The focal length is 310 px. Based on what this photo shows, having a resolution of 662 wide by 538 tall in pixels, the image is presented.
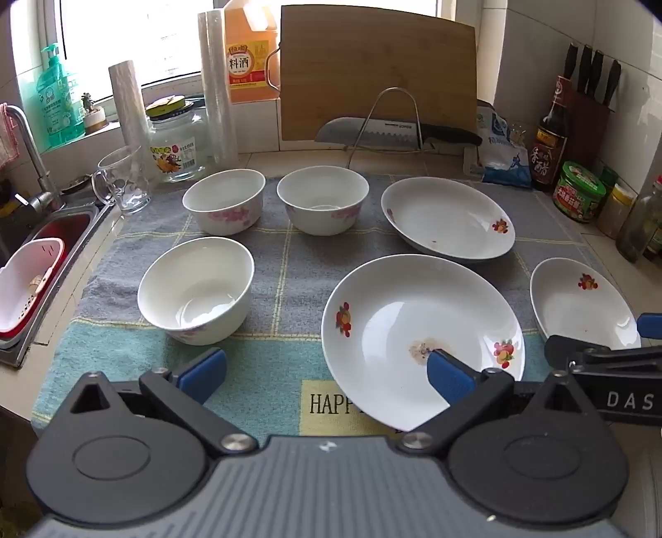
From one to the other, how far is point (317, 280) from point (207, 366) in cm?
21.8

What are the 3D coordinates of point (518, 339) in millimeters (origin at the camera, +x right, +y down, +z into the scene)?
(171, 56, 237)

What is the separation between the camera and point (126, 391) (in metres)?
0.079

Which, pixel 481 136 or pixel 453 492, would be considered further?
pixel 481 136

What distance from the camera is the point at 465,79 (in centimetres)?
43.8

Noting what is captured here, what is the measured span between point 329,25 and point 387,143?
237 mm

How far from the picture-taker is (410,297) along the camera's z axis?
0.990 feet

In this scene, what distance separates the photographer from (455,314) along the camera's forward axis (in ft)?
0.946

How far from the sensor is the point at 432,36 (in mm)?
398

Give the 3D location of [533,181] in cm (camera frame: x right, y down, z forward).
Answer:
(42.0, -19.6, 50.7)

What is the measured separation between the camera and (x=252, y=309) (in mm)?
302

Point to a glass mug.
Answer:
(122,182)

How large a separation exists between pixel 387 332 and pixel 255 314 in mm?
129

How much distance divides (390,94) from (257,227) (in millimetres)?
316

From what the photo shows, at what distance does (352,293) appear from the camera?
0.286m

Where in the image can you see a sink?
[49,231]

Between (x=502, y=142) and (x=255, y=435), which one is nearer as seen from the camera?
(x=255, y=435)

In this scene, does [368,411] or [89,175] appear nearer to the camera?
[368,411]

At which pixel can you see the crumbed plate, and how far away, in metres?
(393, 315), 0.290 metres

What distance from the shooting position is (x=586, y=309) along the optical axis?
29.0 centimetres
